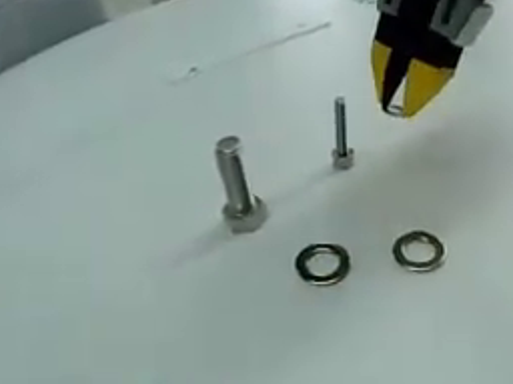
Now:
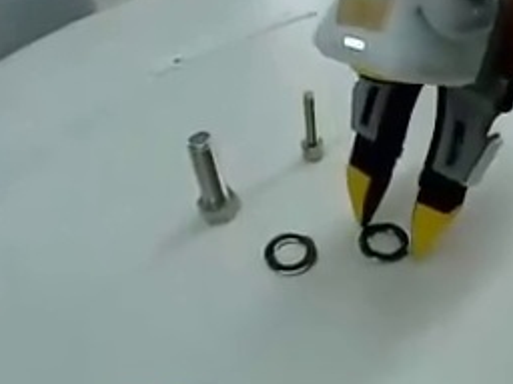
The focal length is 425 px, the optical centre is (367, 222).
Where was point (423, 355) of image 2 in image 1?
[463, 365]
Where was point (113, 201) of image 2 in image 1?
[132, 208]
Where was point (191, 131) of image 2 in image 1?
[218, 136]
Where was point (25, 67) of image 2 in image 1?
[36, 74]
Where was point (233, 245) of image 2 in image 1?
[261, 254]
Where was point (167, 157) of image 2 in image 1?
[187, 166]
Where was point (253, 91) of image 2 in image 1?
[274, 99]
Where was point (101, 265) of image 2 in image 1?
[120, 274]
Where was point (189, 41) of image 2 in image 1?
[205, 50]
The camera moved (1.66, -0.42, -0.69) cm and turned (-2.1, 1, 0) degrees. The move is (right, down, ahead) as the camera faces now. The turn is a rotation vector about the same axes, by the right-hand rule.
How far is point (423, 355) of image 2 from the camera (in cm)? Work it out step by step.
Match in image 1: (463, 365)
Lens distortion: too large to triangulate
Estimated depth ≈ 22.6 cm
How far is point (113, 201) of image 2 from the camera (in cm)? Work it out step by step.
Match in image 1: (132, 208)
Lens distortion: too large to triangulate
Estimated depth ≈ 31.1 cm
